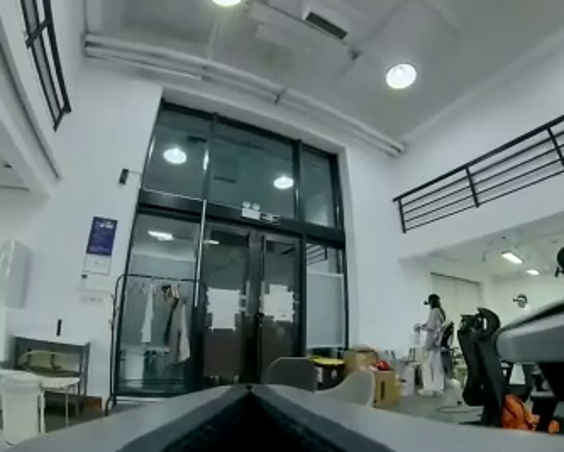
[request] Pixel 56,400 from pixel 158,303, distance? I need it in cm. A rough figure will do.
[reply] 153 centimetres.
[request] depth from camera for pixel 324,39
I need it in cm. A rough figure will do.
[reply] 363 centimetres.
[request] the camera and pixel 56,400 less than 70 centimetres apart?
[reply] No.
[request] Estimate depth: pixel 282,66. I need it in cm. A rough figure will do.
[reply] 449 centimetres.
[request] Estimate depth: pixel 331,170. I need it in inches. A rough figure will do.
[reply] 205 inches.
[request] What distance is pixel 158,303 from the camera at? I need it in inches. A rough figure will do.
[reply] 106 inches.
